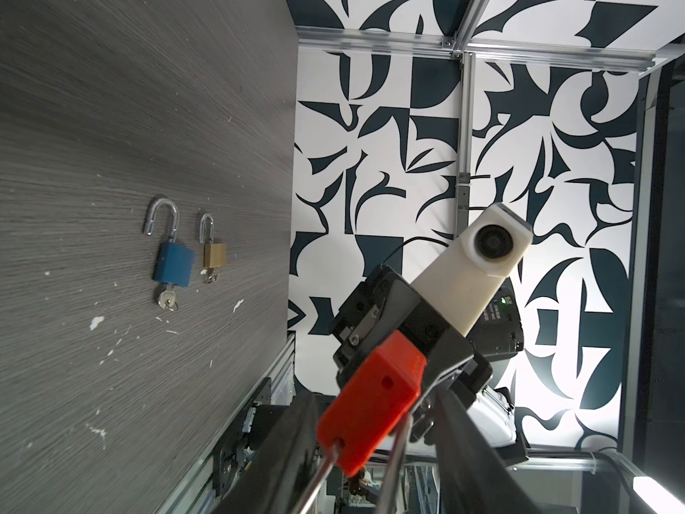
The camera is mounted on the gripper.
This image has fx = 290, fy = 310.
If I push the blue padlock at (175, 258) from its right side, will it move toward the centre or away from the centre of the photo?
Away from the centre
Drag the blue padlock at (175, 258) horizontally toward the nearest side edge of the frame. Which of its sides is at the front, right or left?
Left
